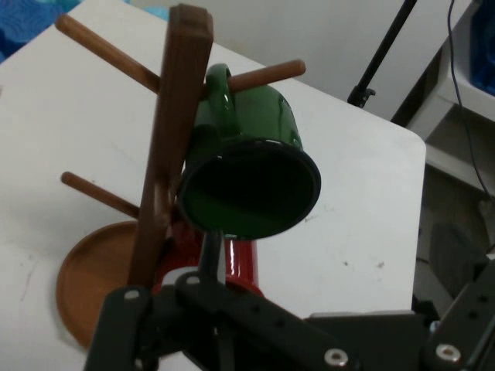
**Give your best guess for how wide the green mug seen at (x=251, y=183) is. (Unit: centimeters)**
8.1 cm

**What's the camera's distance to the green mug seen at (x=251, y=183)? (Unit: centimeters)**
33.9 cm

